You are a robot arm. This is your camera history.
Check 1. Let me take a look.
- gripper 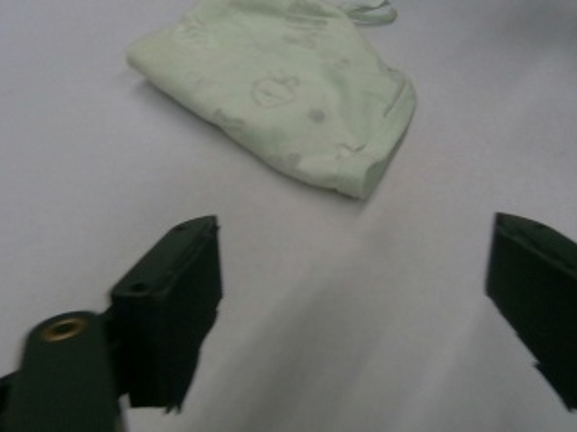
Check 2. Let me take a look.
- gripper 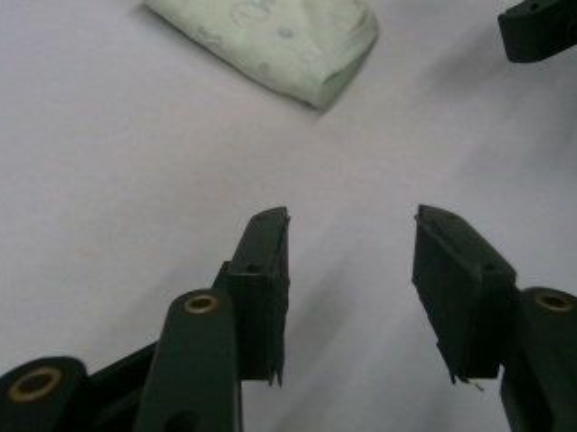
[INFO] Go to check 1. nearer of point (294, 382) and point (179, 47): point (294, 382)
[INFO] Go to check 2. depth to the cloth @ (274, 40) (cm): 20.1
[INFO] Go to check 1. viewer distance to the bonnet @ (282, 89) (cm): 18.9
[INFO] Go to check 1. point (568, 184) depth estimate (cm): 17.1
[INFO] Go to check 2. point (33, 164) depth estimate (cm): 17.1
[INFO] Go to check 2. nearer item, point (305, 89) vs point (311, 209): point (311, 209)
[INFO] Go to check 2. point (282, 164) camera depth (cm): 17.2
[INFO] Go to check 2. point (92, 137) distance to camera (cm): 18.0
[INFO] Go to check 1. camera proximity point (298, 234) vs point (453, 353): point (453, 353)
